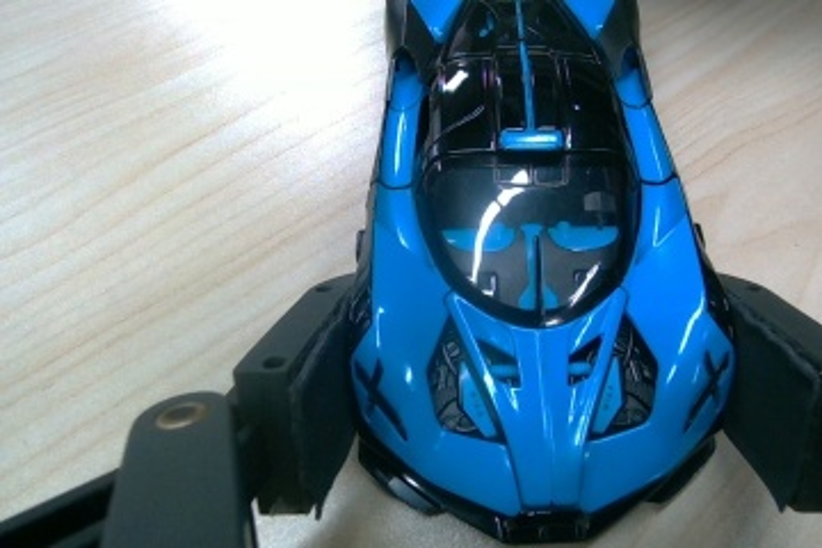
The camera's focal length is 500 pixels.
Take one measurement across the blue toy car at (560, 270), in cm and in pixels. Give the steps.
Real size ~ 5.8 cm
Opposite edges: (359, 270), (711, 270)
Size in pixels = 711 - 359 = 352 px
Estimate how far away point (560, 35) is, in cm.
9.4
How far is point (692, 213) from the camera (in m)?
0.129
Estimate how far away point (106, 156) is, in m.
0.139
